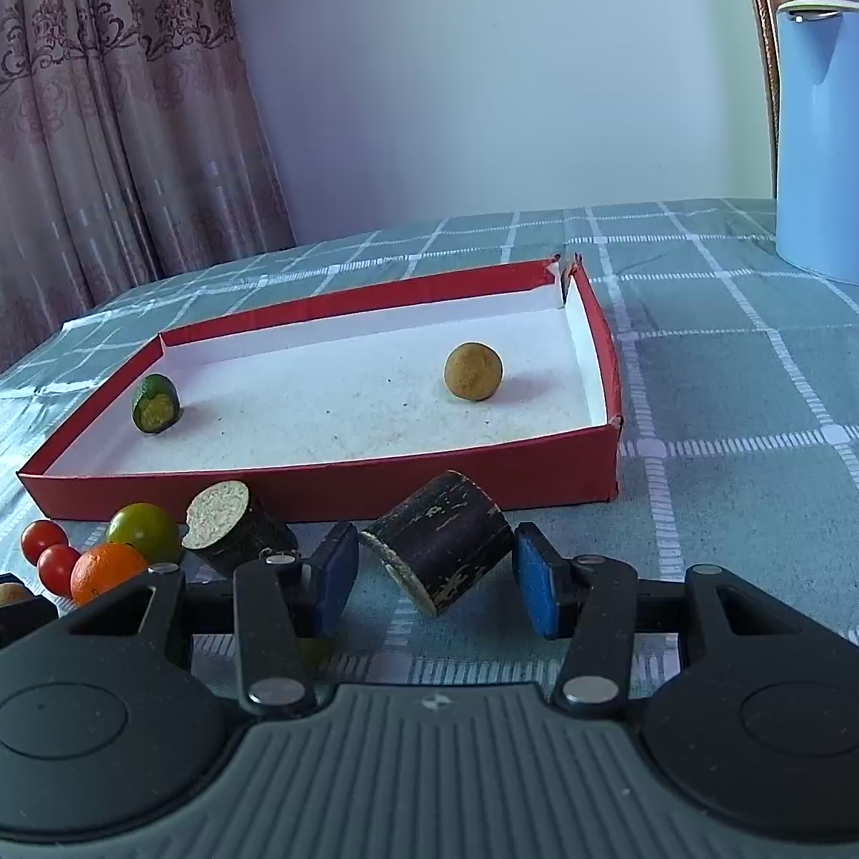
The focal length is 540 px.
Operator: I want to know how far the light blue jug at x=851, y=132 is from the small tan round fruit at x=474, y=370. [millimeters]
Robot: It comes to 344 mm.
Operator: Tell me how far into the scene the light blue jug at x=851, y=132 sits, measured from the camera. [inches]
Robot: It's about 10.4 in away.
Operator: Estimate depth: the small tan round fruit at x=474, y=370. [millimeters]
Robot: Estimated at 260 mm.
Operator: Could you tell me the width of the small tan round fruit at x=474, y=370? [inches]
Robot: I'd put it at 1.1 in.
